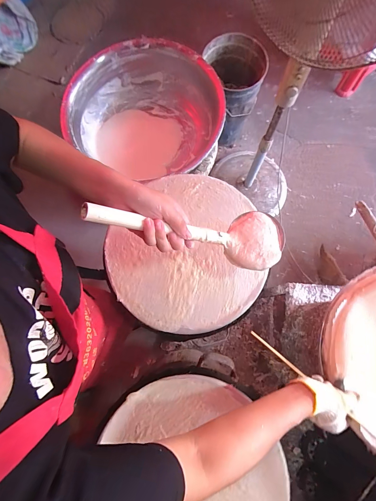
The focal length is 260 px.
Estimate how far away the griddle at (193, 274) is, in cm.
60.1
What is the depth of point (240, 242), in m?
0.344
